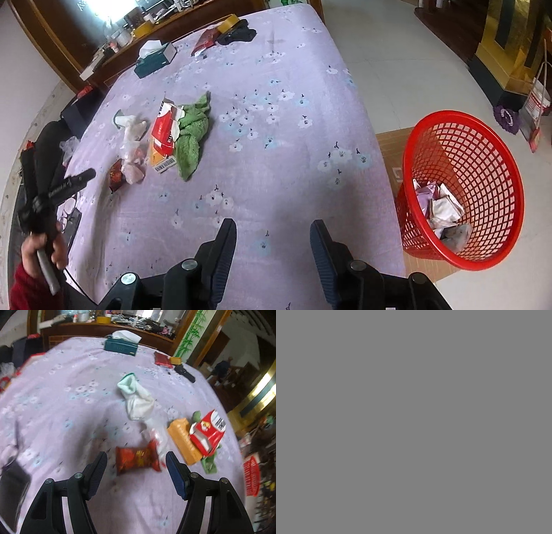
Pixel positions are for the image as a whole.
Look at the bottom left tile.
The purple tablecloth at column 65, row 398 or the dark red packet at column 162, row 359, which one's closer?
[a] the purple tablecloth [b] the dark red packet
[a] the purple tablecloth
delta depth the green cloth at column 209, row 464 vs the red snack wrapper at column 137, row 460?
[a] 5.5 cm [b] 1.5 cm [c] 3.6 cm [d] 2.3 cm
[a] 5.5 cm
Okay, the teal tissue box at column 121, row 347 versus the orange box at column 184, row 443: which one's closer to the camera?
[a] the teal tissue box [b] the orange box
[b] the orange box
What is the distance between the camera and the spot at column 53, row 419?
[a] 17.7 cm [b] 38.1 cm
[a] 17.7 cm
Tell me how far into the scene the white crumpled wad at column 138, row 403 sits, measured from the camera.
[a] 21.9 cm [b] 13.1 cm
[a] 21.9 cm
